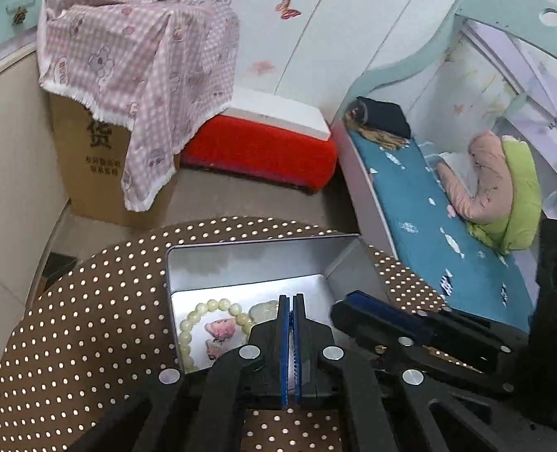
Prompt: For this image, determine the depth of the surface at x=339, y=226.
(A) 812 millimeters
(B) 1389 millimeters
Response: (B) 1389 millimeters

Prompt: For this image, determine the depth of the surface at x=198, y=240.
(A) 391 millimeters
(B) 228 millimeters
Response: (B) 228 millimeters

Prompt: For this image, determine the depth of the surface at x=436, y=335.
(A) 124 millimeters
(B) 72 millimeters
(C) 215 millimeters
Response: (A) 124 millimeters

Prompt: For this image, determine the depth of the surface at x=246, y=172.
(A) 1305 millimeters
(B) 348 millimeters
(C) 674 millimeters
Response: (A) 1305 millimeters

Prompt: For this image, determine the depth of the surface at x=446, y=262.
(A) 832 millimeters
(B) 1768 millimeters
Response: (A) 832 millimeters

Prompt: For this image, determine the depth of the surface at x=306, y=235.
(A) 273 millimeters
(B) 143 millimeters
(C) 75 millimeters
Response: (A) 273 millimeters

